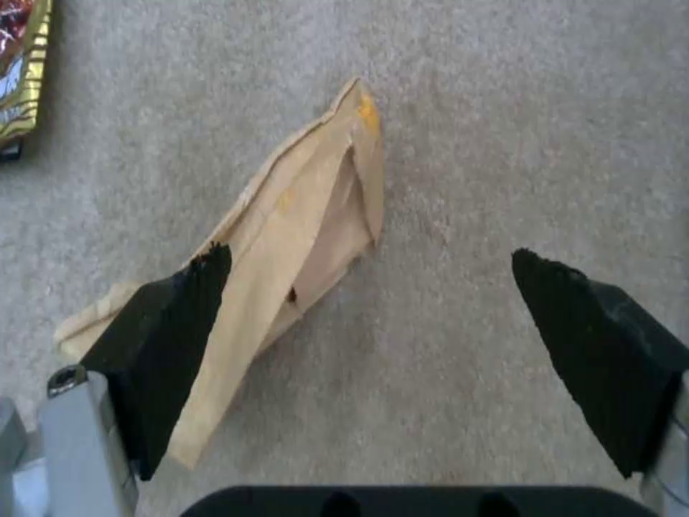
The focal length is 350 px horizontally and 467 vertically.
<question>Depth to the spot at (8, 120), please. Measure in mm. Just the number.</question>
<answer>207</answer>
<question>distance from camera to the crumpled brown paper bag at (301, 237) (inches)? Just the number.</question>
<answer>5.8</answer>
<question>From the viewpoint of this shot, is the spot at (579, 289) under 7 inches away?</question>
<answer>Yes.</answer>
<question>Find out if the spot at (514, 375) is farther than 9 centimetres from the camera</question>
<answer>Yes.</answer>
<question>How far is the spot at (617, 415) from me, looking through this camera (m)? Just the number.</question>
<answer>0.080</answer>
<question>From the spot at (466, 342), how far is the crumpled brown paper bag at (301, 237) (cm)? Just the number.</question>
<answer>12.8</answer>
